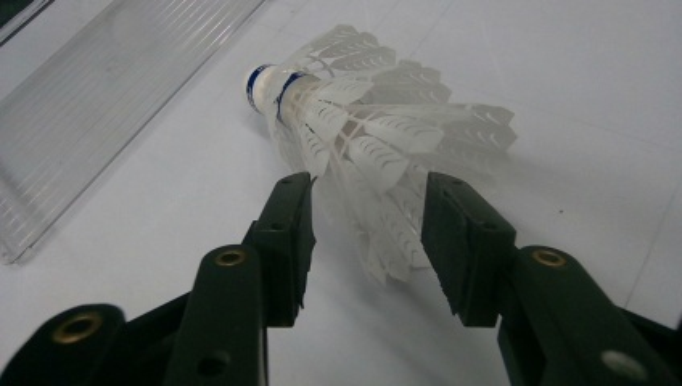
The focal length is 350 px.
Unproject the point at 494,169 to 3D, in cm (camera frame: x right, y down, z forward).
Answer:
(5.9, -0.9, 13.3)

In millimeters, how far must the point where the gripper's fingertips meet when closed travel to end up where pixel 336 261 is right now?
38

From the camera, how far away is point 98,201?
0.636 ft

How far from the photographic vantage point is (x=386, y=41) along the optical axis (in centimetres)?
19.1

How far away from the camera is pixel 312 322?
134mm

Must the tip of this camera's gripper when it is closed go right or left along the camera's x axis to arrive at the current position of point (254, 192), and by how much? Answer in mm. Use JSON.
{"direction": "left", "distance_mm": 50}

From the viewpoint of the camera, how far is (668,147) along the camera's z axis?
0.423 ft

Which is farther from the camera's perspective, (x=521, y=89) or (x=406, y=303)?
(x=521, y=89)

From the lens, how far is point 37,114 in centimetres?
24.8

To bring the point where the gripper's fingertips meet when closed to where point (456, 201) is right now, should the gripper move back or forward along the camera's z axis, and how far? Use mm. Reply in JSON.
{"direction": "back", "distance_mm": 30}

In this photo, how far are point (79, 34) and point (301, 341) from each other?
0.313m

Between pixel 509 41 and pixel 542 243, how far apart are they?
10.3 centimetres

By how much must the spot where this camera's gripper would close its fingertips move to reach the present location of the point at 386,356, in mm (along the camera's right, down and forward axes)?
(7, 51, 9)

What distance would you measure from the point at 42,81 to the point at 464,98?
309mm

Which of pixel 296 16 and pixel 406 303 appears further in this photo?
pixel 296 16

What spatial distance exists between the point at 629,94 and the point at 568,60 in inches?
1.13

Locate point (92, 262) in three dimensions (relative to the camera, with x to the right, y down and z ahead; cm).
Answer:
(-12.5, 3.6, 17.6)

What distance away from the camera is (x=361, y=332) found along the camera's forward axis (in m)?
0.127

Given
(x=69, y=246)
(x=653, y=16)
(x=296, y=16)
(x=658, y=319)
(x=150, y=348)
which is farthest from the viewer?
(x=296, y=16)

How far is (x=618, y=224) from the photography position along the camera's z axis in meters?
0.121

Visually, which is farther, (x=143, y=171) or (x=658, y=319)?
(x=143, y=171)

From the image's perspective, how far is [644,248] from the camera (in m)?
0.116

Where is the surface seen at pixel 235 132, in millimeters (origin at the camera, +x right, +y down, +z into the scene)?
(-57, -33, 190)

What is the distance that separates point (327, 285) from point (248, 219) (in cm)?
5.1

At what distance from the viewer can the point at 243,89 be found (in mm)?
204

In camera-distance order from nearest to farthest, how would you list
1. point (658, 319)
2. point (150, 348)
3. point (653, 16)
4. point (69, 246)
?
point (150, 348), point (658, 319), point (653, 16), point (69, 246)

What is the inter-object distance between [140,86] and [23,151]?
0.297ft
